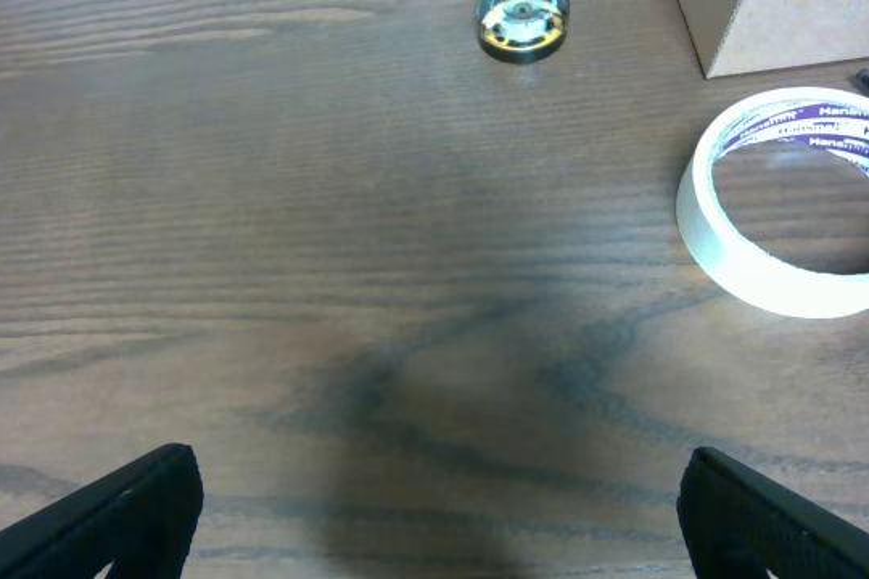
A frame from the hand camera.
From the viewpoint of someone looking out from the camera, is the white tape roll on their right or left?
right
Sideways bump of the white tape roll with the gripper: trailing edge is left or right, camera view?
left
